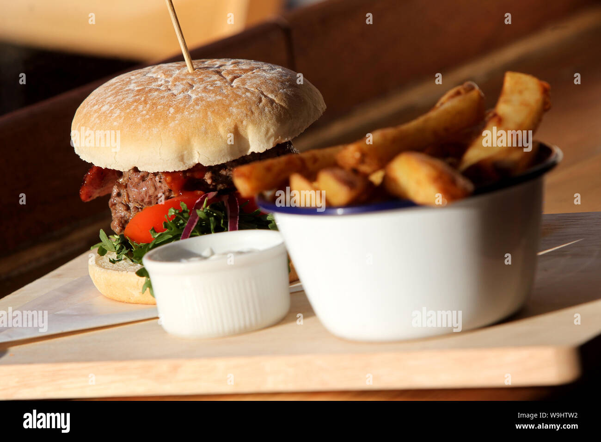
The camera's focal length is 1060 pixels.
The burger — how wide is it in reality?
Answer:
about 130 mm
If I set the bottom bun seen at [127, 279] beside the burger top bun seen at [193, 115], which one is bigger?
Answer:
the burger top bun
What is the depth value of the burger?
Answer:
about 488 mm
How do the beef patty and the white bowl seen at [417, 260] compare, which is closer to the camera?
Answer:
the white bowl
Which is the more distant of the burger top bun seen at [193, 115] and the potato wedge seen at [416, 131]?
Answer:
the burger top bun
